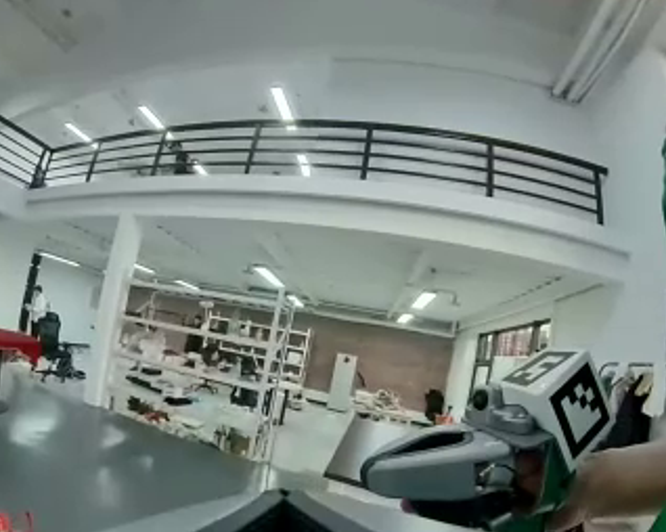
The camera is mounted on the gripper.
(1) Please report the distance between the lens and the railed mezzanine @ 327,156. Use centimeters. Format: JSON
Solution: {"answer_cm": 361.2}
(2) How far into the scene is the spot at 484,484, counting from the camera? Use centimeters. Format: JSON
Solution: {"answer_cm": 18.0}
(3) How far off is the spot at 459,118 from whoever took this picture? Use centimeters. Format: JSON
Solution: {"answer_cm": 406.8}
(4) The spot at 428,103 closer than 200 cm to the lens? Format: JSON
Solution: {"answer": false}
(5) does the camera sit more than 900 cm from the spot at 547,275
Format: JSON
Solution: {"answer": false}
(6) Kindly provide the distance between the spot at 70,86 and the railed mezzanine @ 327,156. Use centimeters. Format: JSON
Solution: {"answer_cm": 552.0}
